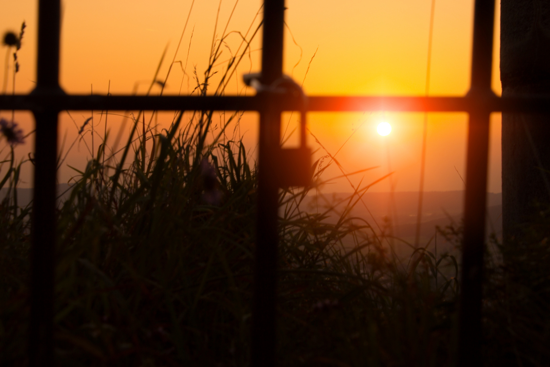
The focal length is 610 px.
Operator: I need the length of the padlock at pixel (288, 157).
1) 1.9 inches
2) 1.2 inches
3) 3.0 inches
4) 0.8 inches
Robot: 3
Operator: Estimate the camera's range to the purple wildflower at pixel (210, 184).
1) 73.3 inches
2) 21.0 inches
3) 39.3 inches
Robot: 2
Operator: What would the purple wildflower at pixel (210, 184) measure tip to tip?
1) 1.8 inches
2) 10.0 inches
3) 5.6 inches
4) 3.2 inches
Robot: 1
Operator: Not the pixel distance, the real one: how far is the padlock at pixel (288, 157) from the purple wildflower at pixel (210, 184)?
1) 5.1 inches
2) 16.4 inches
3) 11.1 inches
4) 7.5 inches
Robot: 1
